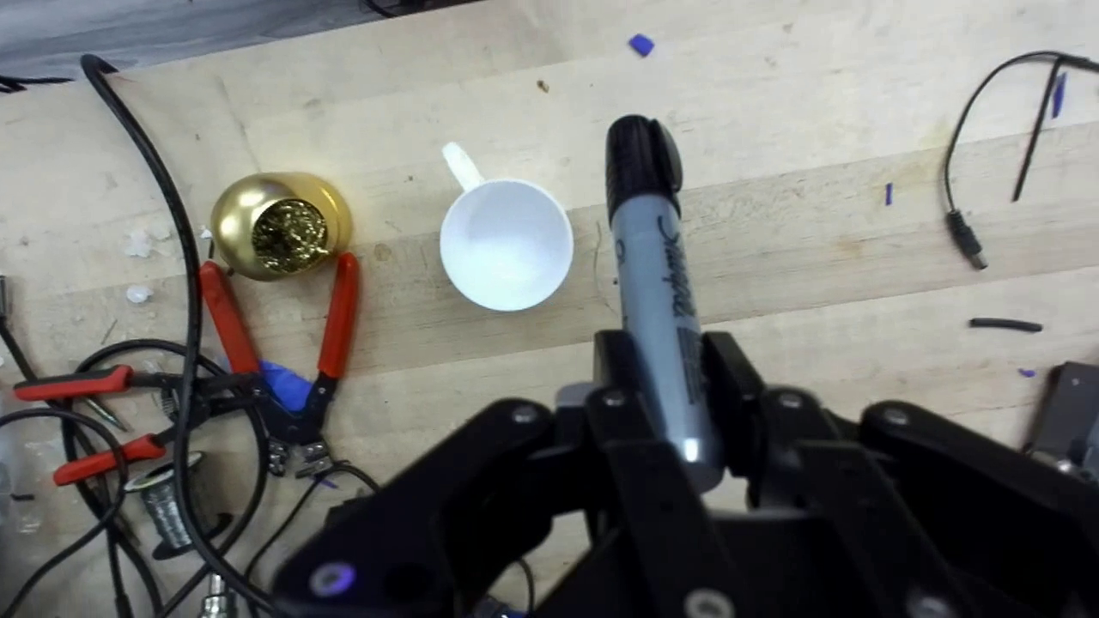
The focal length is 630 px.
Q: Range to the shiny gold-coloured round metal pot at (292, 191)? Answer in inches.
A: The depth is 14.6 inches.
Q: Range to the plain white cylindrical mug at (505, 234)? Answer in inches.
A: The depth is 14.3 inches.
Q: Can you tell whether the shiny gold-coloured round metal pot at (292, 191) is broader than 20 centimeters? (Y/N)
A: N
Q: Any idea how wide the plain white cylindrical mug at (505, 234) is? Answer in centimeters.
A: The plain white cylindrical mug at (505, 234): about 7.3 centimeters.
